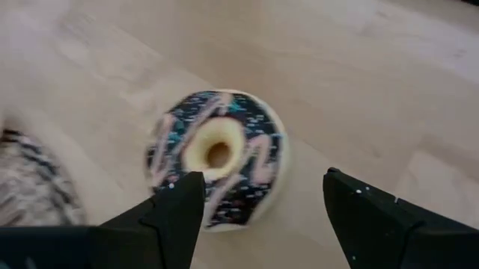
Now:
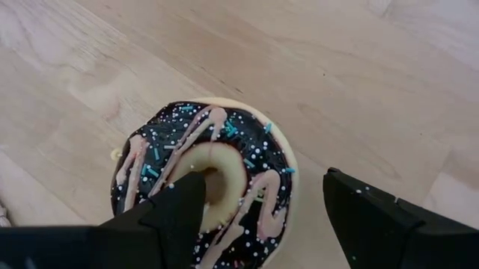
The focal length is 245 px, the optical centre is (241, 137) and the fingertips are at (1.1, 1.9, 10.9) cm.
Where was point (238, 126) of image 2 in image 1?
[240, 105]
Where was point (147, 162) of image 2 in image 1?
[174, 130]
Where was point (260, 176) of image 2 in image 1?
[255, 138]
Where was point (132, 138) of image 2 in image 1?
[163, 115]
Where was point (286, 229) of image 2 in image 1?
[277, 178]
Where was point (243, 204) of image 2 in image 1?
[242, 159]
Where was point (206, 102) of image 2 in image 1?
[218, 91]
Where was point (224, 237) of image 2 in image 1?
[227, 183]
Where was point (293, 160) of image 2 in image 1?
[282, 128]
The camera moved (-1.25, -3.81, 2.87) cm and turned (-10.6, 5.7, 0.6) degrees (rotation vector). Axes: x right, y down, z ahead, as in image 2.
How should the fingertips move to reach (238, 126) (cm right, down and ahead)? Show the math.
In image 1: (240, 105)
Lens distortion: small
With the camera's turn undone = (240, 105) rotated by (10.6, -5.7, -0.6) degrees = (214, 57)
Disparity in y = 57 - 126 = -69 px
Pixels from centre = 57 - 137 = -80 px
Depth = (focal length × move down - pixels from centre × move ahead) / disparity = (245 × (-3.81) - (-80) × 2.87) / (-69) = (-933.45 - (-229.6)) / (-69) = -703.85 / (-69) = 10.2 cm
Right of the camera = (x - centre x) × depth / focal length = (238 - 241) × 10.2 / 245 = -0.1 cm
Down from the camera = (y - centre y) × depth / focal length = (126 - 137) × 10.2 / 245 = -0.5 cm
From the fingertips = (right, down, depth) - fingertips = (-0.1, -0.5, 10.2) - (1.1, 1.9, 10.9) = (-1.2, -2.4, -0.7) cm
Would the fingertips close on that exact spot? no
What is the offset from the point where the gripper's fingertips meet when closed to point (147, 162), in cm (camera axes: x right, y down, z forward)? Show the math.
In image 1: (174, 130)
Lens distortion: small
With the camera's turn undone = (174, 130) rotated by (10.6, -5.7, -0.6) degrees = (145, 84)
Disparity in y = 84 - 162 = -78 px
Pixels from centre = 84 - 137 = -53 px
Depth = (focal length × move down - pixels from centre × move ahead) / disparity = (245 × (-3.81) - (-53) × 2.87) / (-78) = (-933.45 - (-152.11)) / (-78) = -781.34 / (-78) = 10.0 cm
Right of the camera = (x - centre x) × depth / focal length = (147 - 241) × 10.0 / 245 = -3.8 cm
Down from the camera = (y - centre y) × depth / focal length = (162 - 137) × 10.0 / 245 = 1.0 cm
From the fingertips = (right, down, depth) - fingertips = (-3.8, 1.0, 10.0) - (1.1, 1.9, 10.9) = (-4.9, -0.9, -0.9) cm
Would the fingertips close on that exact spot? maybe
